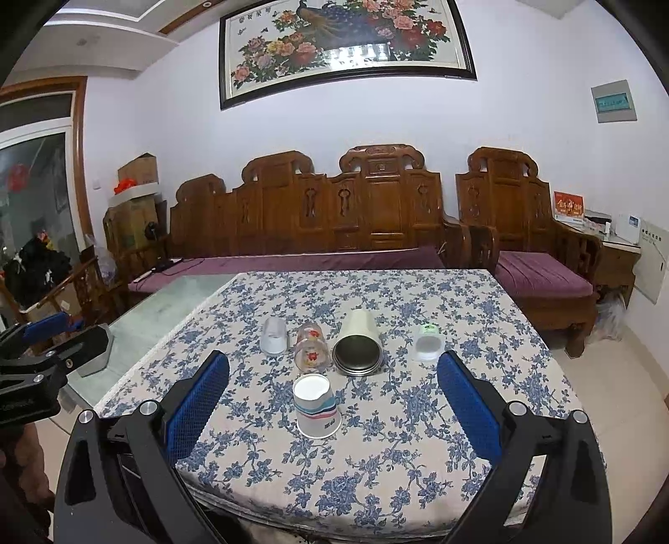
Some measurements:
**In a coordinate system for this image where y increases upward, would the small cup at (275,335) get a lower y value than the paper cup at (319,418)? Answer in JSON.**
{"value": "no"}

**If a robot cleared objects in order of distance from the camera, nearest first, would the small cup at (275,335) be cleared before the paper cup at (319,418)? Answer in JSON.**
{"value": "no"}

